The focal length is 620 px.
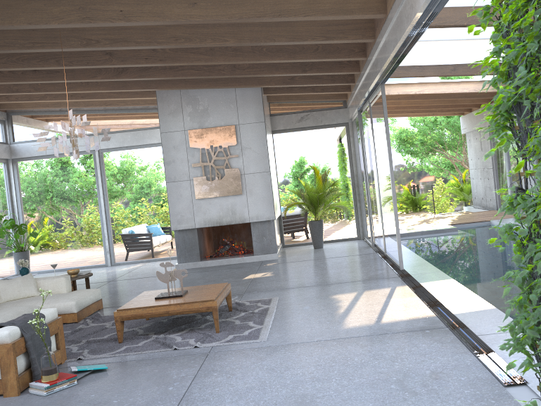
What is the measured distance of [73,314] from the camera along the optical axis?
25.6 feet

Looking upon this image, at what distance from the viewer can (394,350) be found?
5.00m

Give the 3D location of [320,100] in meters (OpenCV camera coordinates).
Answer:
(1.10, -2.25, 13.60)

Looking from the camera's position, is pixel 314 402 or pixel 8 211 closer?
pixel 314 402

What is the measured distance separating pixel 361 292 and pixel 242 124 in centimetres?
543

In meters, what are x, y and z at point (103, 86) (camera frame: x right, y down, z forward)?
(-3.08, -2.14, 11.65)

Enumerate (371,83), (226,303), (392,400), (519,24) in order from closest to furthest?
1. (519,24)
2. (392,400)
3. (226,303)
4. (371,83)

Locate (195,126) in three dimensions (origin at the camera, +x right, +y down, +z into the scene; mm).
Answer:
(-1441, -1489, 12177)

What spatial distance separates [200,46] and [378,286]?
3847mm

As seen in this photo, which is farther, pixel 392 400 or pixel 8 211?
pixel 8 211

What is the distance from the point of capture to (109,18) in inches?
270

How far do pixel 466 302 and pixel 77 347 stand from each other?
4018 millimetres

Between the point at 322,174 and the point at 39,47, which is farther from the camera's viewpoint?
the point at 322,174

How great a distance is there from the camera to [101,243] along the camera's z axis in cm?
1457

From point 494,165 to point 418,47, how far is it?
8041 millimetres

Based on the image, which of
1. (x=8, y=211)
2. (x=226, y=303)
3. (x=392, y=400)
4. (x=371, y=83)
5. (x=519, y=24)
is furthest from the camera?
(x=8, y=211)

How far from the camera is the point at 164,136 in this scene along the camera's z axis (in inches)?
481

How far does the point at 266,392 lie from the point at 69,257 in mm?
11242

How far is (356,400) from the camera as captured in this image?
158 inches

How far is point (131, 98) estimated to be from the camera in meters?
12.7

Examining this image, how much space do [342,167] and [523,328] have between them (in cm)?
1122

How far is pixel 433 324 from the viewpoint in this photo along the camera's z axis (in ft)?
18.7

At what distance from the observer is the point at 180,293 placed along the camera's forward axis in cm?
683
